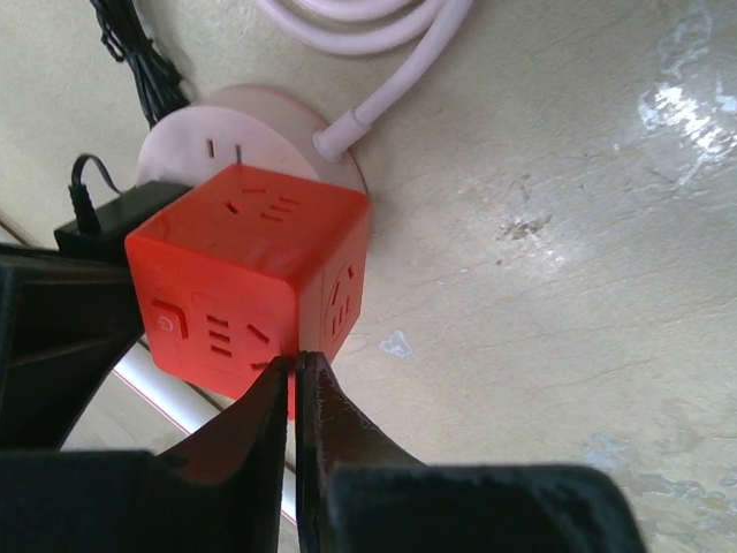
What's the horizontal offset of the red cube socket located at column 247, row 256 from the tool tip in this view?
1.4 centimeters to the left
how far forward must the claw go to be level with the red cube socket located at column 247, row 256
1.6 centimeters
